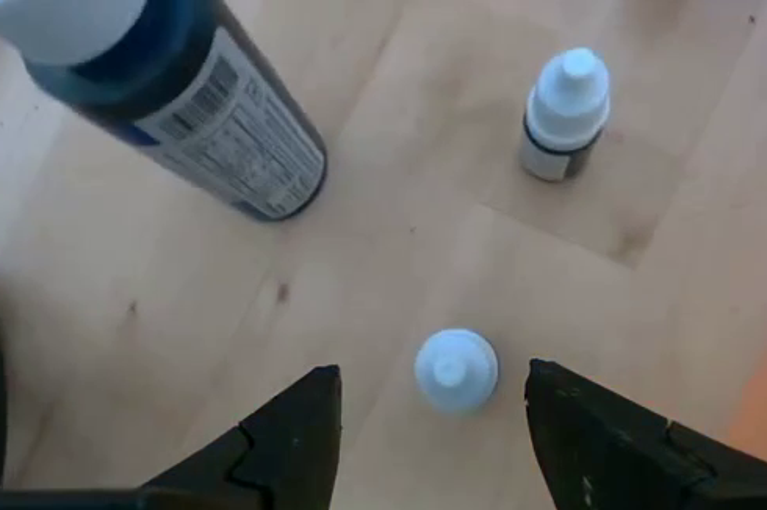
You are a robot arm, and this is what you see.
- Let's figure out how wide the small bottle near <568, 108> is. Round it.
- 2 centimetres
